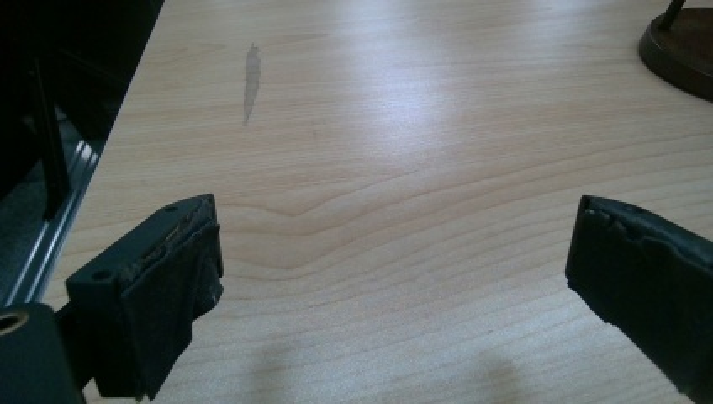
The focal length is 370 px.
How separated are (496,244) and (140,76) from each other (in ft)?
0.77

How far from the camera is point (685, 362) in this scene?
0.06 metres

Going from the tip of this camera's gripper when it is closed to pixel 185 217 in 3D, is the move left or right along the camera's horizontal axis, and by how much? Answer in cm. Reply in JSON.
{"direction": "left", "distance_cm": 4.7}

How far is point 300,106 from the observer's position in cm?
20.4

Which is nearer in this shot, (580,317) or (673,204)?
(580,317)

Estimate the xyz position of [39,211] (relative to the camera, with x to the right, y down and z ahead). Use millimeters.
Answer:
(-1007, 28, 1149)

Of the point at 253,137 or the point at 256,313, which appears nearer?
the point at 256,313

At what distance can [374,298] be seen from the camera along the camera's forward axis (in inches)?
5.00

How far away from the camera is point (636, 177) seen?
0.16m

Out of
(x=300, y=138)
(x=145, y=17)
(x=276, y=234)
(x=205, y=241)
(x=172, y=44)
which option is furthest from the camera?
(x=145, y=17)

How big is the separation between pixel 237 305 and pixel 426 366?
66 mm

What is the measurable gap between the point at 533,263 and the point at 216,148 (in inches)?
5.99

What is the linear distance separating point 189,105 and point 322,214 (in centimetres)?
11.6

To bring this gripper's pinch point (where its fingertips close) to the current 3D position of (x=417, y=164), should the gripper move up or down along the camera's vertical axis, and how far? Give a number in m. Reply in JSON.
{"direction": "up", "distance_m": 0.020}

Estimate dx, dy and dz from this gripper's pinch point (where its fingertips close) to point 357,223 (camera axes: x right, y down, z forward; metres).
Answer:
(-0.010, 0.006, 0.037)

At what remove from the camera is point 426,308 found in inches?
4.88

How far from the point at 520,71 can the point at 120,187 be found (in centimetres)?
22.8

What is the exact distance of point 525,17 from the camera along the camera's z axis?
0.893ft

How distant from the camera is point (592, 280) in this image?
0.08 metres

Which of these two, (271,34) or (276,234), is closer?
(276,234)

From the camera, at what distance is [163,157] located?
179mm

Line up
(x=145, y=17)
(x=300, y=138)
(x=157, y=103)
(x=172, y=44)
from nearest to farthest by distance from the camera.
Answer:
(x=300, y=138), (x=157, y=103), (x=172, y=44), (x=145, y=17)

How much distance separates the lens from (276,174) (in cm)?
16.9

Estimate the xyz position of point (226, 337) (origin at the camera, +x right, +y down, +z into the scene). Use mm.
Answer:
(-43, 44, 119)

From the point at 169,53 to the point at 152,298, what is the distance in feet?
0.79

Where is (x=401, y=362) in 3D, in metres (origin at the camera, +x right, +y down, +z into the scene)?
(0.014, 0.050, 0.113)

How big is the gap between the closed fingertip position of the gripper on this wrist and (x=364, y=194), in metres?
0.05
